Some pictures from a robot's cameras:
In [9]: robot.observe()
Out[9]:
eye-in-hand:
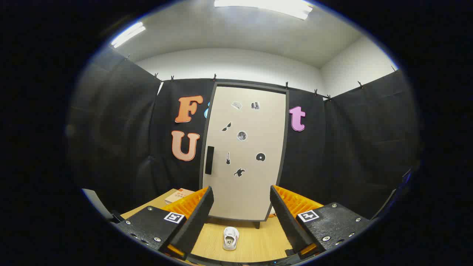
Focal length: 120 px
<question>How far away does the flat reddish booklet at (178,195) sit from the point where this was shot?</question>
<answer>668 mm.</answer>
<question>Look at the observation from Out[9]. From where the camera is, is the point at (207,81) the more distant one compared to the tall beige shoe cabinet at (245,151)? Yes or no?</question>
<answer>Yes.</answer>
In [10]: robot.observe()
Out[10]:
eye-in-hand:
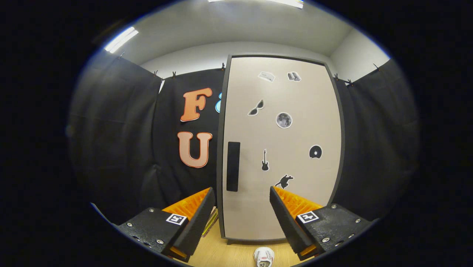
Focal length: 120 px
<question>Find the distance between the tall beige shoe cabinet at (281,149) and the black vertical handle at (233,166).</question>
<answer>127 mm.</answer>
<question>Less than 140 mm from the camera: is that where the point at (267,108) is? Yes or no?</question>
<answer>No.</answer>
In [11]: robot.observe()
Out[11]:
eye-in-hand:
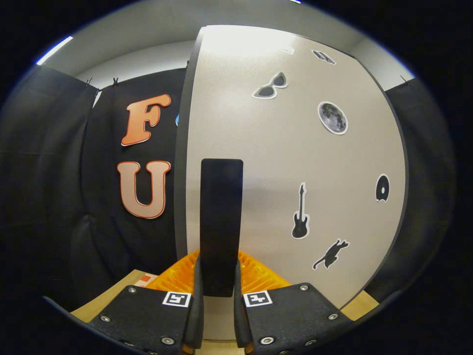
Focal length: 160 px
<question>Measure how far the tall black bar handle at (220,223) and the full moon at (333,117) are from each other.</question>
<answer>177 mm.</answer>
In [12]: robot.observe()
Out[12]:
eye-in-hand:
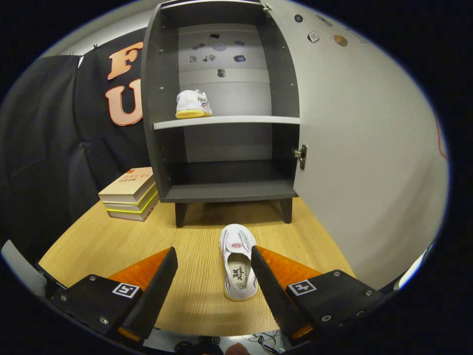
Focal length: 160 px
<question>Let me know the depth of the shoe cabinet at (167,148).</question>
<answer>383 mm.</answer>
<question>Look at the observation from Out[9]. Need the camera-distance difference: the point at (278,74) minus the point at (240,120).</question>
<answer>769 mm.</answer>
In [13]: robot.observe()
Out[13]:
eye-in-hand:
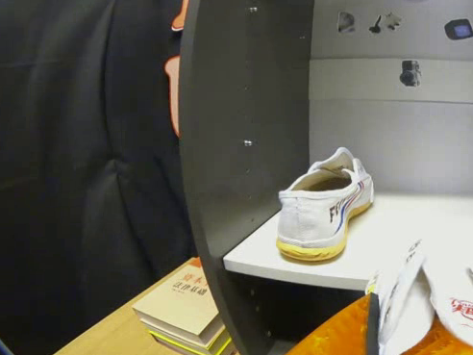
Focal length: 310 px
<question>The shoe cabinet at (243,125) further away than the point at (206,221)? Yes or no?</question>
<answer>Yes.</answer>
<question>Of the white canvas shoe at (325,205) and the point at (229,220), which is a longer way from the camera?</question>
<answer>The point at (229,220).</answer>
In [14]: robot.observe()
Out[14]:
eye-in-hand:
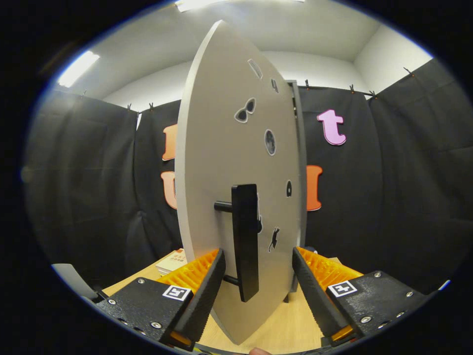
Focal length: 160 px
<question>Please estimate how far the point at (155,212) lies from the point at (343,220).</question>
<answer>1236 mm.</answer>
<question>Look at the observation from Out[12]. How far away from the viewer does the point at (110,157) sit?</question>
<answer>713 mm.</answer>
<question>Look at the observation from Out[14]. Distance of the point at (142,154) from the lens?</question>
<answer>1101 mm.</answer>
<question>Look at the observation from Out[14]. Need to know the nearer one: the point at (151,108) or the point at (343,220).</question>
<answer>The point at (343,220).</answer>
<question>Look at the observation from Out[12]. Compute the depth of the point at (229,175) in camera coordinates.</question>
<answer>469 mm.</answer>
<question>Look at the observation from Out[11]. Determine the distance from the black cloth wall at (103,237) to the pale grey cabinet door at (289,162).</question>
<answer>957 mm.</answer>
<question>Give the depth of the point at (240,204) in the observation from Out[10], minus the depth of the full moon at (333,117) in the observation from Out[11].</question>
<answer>143 mm.</answer>
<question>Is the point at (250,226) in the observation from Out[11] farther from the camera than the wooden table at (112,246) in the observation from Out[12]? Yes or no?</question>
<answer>No.</answer>
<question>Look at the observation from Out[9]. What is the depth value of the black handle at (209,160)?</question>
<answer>505 mm.</answer>
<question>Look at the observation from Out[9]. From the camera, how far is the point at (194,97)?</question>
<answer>1097 mm.</answer>
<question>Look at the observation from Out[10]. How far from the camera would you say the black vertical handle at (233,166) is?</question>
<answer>289 mm.</answer>
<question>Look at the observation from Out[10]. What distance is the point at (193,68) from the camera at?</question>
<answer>1009 mm.</answer>
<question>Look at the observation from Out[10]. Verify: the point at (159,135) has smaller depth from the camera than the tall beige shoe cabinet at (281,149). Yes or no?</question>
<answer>No.</answer>
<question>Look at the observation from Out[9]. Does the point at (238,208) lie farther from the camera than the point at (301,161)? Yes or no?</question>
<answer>No.</answer>
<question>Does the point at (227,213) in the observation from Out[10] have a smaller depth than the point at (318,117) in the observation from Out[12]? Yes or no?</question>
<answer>No.</answer>
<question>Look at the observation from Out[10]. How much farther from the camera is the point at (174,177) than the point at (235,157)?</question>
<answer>569 mm.</answer>
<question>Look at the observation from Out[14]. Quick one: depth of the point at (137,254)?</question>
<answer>903 mm.</answer>
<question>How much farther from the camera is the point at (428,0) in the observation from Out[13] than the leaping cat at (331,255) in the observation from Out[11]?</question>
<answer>210 mm.</answer>
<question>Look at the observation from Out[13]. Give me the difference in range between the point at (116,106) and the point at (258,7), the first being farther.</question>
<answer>634 mm.</answer>
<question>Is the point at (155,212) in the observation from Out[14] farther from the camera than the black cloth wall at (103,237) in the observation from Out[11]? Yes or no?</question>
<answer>Yes.</answer>
